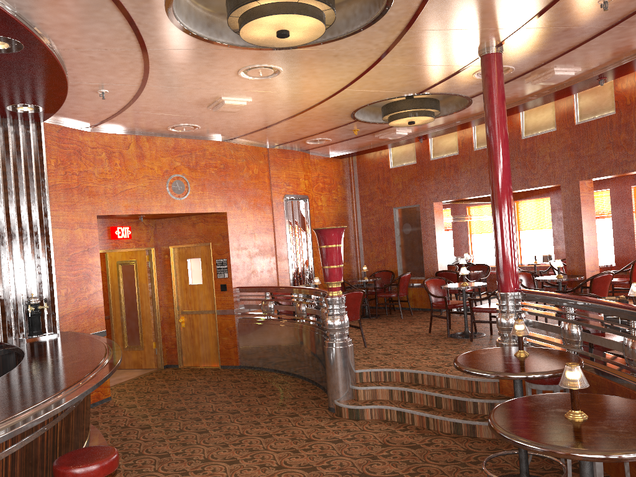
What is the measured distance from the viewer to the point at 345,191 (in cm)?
1148

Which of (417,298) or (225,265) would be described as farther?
(417,298)

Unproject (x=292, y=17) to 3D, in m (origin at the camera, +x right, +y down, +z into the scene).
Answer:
(-0.17, -1.59, 3.81)

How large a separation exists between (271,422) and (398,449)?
157cm

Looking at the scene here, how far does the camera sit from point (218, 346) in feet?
28.6

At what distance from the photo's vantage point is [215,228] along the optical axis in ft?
28.4

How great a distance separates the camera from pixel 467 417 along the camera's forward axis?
5.13m

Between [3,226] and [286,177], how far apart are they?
4706mm

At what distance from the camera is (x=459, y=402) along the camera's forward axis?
5315 millimetres

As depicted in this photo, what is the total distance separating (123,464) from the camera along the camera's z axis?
16.3 ft

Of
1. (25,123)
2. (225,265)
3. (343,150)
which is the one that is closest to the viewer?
(25,123)

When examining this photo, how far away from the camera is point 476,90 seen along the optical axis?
6.85m

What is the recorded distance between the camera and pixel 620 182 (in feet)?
33.2

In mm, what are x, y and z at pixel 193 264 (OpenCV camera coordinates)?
(-2025, 305, 8957)

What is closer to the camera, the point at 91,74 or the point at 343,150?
the point at 91,74

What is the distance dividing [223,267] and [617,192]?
730cm

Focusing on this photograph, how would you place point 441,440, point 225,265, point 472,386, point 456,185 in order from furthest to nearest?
point 456,185
point 225,265
point 472,386
point 441,440

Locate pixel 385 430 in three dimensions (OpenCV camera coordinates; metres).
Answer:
(0.65, 1.79, 5.35)

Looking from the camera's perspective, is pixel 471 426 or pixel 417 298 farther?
pixel 417 298

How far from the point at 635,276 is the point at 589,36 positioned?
536cm

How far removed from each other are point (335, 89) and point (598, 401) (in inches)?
180

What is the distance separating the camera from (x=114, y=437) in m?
5.75

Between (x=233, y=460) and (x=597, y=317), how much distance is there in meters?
3.26
